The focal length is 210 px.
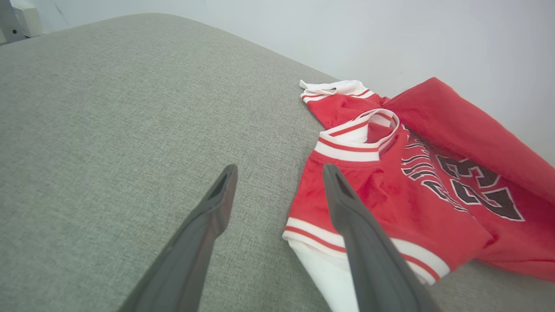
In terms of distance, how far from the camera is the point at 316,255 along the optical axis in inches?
5.46

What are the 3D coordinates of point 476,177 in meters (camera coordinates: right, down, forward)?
(0.232, 0.014, 0.237)

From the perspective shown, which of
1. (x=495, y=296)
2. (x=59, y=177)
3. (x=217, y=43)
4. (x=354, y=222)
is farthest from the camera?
(x=217, y=43)

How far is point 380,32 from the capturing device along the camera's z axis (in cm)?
49.6

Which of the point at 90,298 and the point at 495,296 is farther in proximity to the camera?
the point at 495,296

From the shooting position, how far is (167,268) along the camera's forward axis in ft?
0.198

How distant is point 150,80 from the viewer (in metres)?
0.215

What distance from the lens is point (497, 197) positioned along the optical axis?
217mm

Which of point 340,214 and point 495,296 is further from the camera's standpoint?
point 495,296

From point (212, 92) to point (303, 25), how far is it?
42.1cm

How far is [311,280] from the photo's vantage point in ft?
0.471

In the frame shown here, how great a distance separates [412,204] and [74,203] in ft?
0.812

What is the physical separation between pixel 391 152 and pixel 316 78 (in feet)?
0.652

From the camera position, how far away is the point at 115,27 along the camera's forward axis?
0.914 ft

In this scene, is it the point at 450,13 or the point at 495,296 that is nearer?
the point at 495,296

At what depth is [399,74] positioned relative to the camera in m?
0.544

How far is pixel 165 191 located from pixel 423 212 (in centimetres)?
19.8

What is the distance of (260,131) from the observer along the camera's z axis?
0.687ft

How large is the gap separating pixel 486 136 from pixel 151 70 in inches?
14.74

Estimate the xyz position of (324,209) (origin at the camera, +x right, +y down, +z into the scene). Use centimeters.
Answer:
(3.4, 3.2, 15.4)

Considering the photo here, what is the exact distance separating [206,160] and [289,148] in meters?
0.079

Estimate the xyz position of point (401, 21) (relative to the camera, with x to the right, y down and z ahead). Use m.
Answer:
(0.288, -0.340, 0.474)

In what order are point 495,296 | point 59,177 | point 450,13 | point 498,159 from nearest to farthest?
point 59,177 < point 495,296 < point 498,159 < point 450,13
